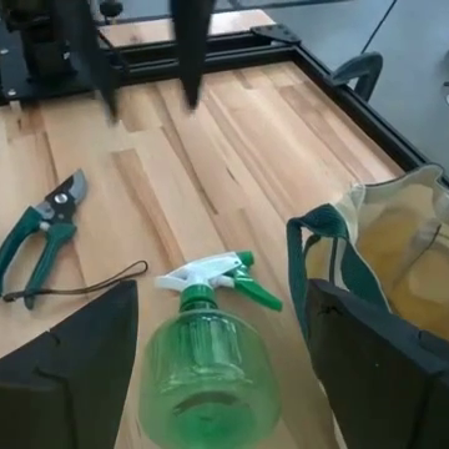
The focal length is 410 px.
1. Ranked by vertical place in the image, with rank 1 nearest the top edge, which of the green spray bottle at pixel column 210, row 405 or the handle at pixel column 28, row 226 has the higher-numbered rank?
the green spray bottle
2. Sweeping your eyes across this photo in one direction, from which side, left or right, should you start so that the handle at pixel column 28, row 226 is seen before the green spray bottle at pixel column 210, row 405?
left
3. To get the handle at pixel column 28, row 226 out of the picture by the shortest sideways route, do I slide it right or left?
left
4. For an observer way out past the green spray bottle at pixel column 210, row 405 and the handle at pixel column 28, row 226, facing the camera, which would be the background object, the handle at pixel column 28, row 226 or the green spray bottle at pixel column 210, row 405?
the green spray bottle
5. When the bag at pixel column 440, row 266 is dragged toward the photo's centre, which side of it trails, right or left?
right
